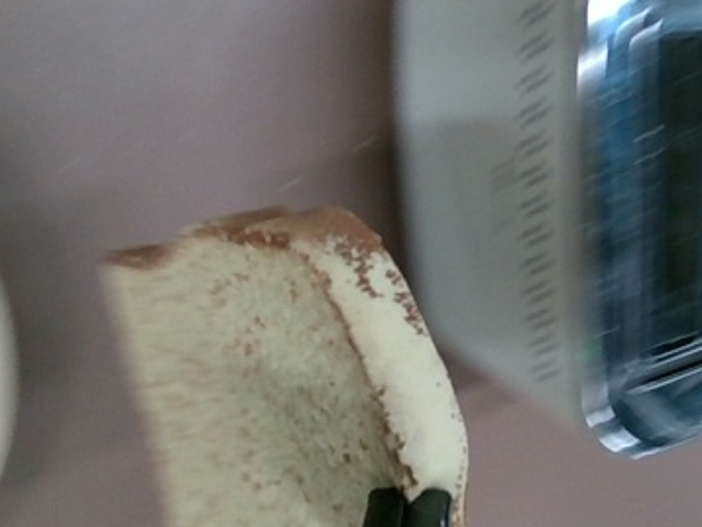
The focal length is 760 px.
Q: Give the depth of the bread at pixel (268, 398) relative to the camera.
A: 179 millimetres.
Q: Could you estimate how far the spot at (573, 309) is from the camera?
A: 307 millimetres.
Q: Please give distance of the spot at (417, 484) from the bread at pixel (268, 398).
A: 43 millimetres.
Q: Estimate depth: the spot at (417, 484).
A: 154 millimetres.
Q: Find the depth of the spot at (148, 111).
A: 391 millimetres.
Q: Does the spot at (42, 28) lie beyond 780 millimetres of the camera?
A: No.
